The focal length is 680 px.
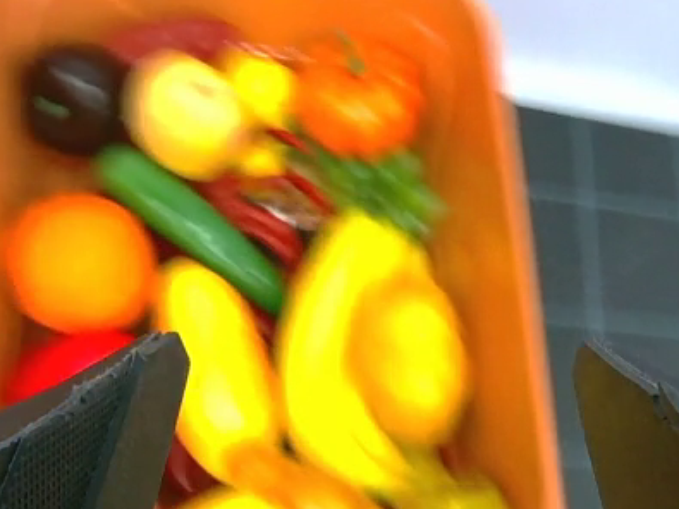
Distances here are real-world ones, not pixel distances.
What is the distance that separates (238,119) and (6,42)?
0.398ft

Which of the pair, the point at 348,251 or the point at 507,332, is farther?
the point at 348,251

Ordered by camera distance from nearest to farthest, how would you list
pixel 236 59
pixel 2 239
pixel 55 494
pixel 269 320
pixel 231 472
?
pixel 55 494, pixel 231 472, pixel 2 239, pixel 269 320, pixel 236 59

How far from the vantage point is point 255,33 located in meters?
0.437

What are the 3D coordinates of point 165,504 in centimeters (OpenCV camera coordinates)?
(-9.1, 13.1, 35.8)

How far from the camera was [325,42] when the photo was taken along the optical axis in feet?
1.445

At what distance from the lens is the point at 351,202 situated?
430 mm

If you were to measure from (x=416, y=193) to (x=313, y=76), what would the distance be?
98 mm

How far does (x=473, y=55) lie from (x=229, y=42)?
151mm

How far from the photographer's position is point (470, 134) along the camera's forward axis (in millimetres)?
408

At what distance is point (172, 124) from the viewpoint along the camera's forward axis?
0.376 m

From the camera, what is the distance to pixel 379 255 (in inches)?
15.63

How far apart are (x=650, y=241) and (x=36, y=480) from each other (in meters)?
0.560

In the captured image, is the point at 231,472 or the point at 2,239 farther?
the point at 2,239

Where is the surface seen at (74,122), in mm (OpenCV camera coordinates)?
(-145, -72, 384)

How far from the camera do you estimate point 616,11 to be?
19.59 inches

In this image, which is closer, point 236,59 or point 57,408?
point 57,408

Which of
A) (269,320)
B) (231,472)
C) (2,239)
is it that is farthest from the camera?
(269,320)

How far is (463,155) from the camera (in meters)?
0.418

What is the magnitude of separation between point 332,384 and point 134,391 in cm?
24.9

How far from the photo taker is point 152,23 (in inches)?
16.59

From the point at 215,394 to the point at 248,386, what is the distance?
18mm

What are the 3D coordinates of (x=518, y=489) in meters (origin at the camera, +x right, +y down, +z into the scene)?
(0.088, 0.115, 0.322)
